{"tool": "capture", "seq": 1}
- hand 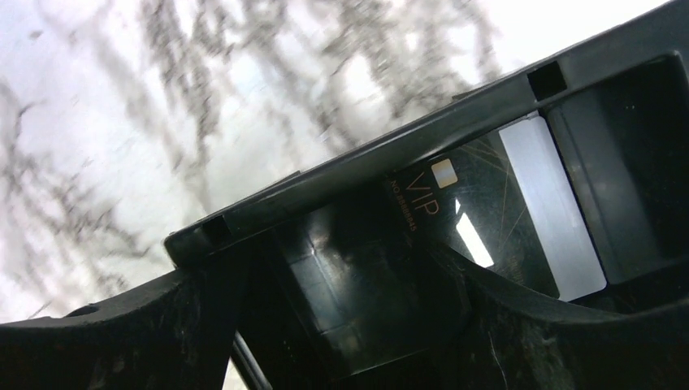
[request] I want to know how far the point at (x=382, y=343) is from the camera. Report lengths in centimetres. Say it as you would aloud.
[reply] seventeen centimetres
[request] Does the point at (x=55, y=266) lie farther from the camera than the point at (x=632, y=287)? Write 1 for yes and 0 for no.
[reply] 1
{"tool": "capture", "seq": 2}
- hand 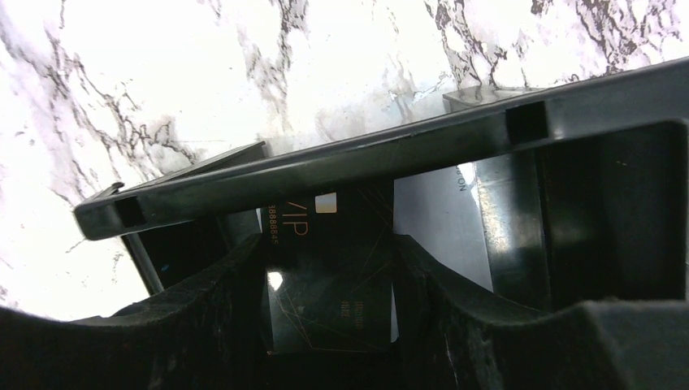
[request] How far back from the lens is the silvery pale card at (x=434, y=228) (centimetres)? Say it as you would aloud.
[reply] sixteen centimetres
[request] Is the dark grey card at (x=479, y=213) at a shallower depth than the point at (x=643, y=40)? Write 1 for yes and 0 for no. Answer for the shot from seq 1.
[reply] 0
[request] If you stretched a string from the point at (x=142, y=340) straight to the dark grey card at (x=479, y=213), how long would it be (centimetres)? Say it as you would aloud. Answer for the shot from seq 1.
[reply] thirteen centimetres
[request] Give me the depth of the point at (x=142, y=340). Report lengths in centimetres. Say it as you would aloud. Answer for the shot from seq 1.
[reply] seven centimetres
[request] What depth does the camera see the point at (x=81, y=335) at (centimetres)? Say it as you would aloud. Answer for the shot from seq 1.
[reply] five centimetres
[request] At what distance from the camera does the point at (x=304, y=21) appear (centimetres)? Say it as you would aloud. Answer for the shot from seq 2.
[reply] fourteen centimetres
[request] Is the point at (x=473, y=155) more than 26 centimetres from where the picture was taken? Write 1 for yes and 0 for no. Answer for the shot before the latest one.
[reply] 0
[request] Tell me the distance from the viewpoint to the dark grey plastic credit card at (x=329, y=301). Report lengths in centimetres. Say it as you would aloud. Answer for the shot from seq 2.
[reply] fifteen centimetres
